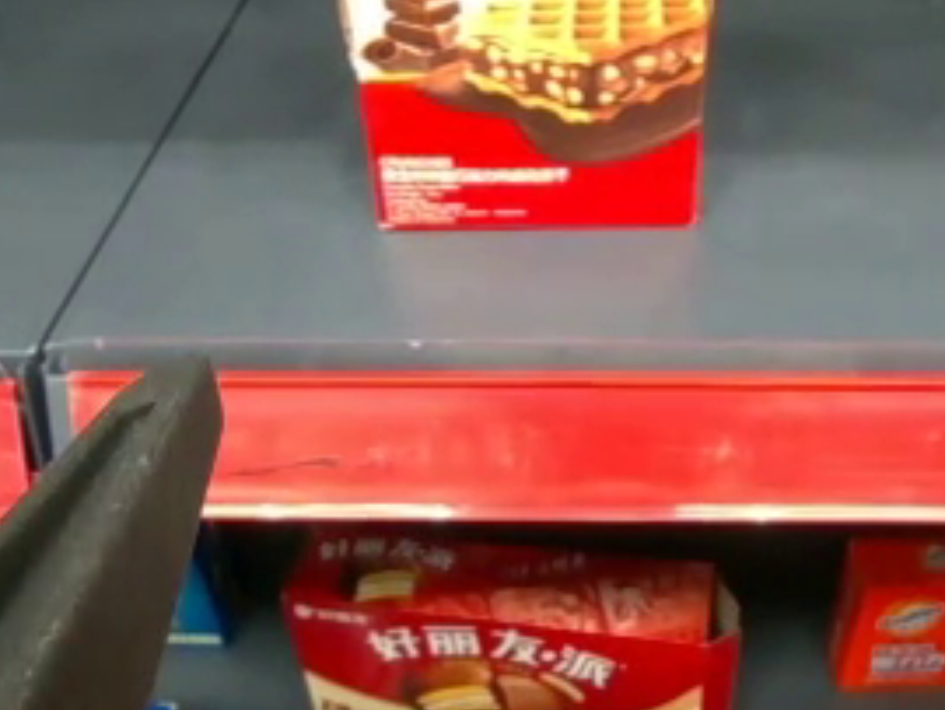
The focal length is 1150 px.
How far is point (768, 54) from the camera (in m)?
0.429
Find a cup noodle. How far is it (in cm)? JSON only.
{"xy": [558, 648], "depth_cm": 60.7}
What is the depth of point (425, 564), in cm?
63.3
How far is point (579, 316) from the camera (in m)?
0.309
